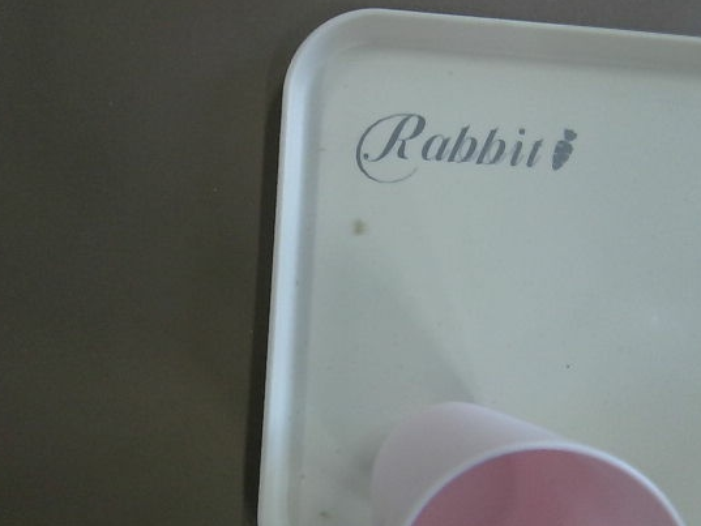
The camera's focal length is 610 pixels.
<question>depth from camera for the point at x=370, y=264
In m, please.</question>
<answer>The camera is 0.234 m from the point at x=370, y=264.</answer>
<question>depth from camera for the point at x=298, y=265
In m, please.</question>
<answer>The camera is 0.229 m from the point at x=298, y=265.</answer>
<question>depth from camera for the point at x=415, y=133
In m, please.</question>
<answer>The camera is 0.235 m from the point at x=415, y=133.</answer>
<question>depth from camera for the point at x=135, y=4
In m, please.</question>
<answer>The camera is 0.225 m from the point at x=135, y=4.</answer>
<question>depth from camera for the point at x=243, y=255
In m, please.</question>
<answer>The camera is 0.229 m from the point at x=243, y=255.</answer>
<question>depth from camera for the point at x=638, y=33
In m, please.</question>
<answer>The camera is 0.239 m from the point at x=638, y=33.</answer>
